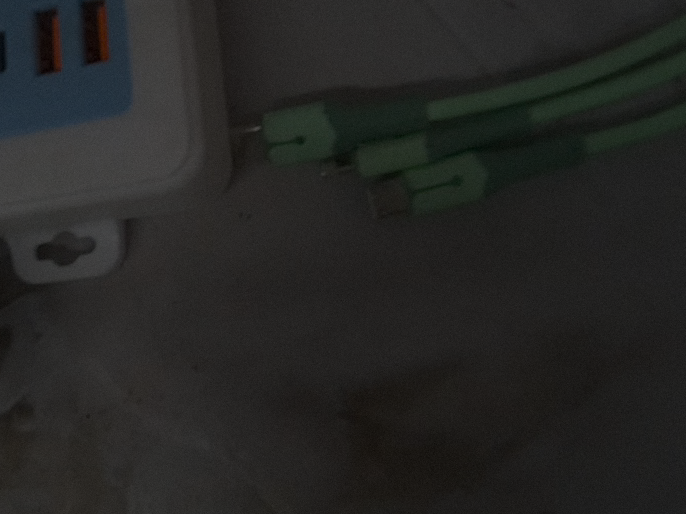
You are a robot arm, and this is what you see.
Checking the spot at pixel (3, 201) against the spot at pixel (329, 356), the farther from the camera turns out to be the spot at pixel (329, 356).
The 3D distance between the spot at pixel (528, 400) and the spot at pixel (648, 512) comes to 2.5 cm.
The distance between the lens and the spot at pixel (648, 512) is 14.3 cm.
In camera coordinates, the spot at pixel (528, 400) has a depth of 14.4 cm.
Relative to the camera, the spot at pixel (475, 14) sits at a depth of 14.7 cm.
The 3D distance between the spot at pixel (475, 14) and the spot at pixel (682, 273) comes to 5.8 cm.
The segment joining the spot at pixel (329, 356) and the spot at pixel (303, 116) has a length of 4.6 cm.
